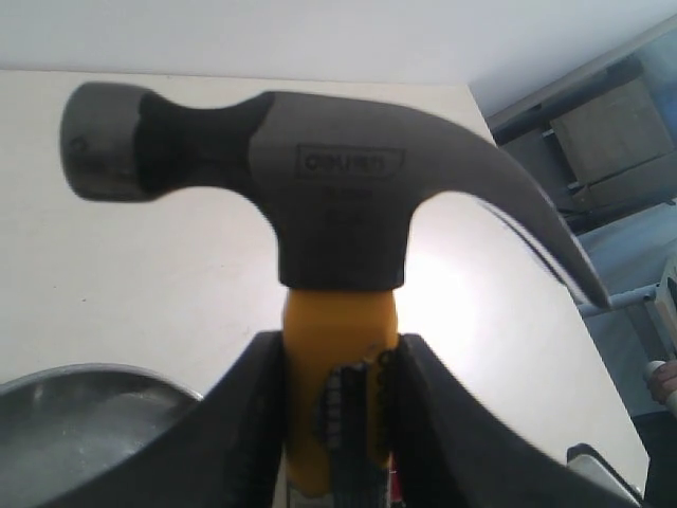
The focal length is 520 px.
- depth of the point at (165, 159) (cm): 8.9
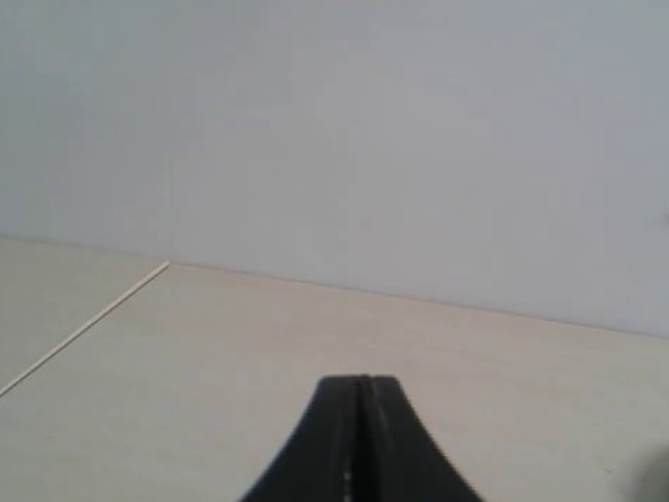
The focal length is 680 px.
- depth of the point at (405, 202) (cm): 66.6
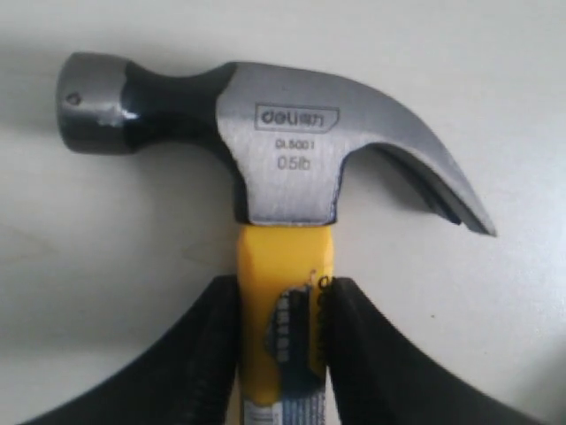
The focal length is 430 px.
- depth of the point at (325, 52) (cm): 12.6
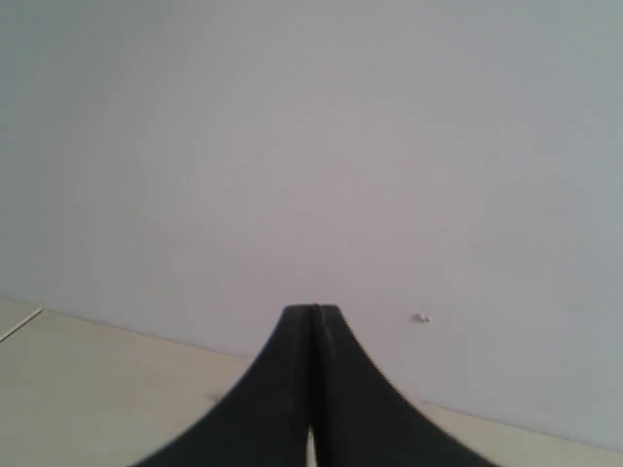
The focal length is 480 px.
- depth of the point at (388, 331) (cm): 64.1
